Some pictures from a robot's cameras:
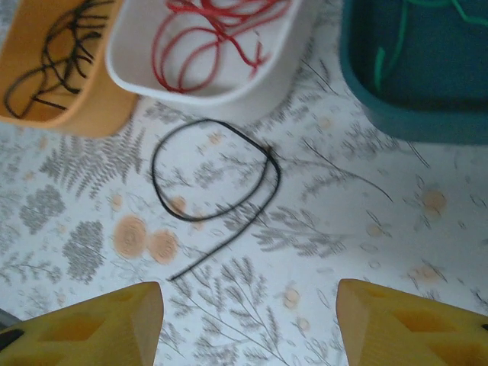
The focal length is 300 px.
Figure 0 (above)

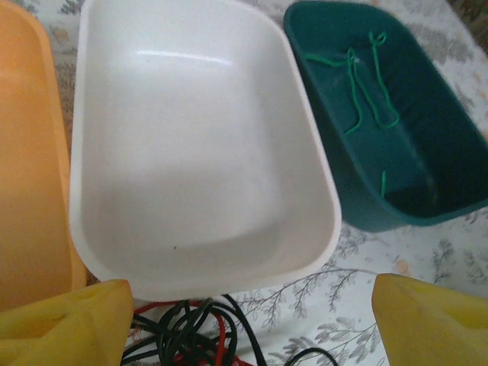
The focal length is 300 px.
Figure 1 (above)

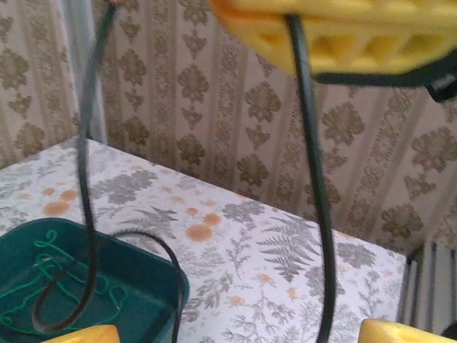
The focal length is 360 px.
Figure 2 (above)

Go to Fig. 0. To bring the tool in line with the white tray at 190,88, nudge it left.
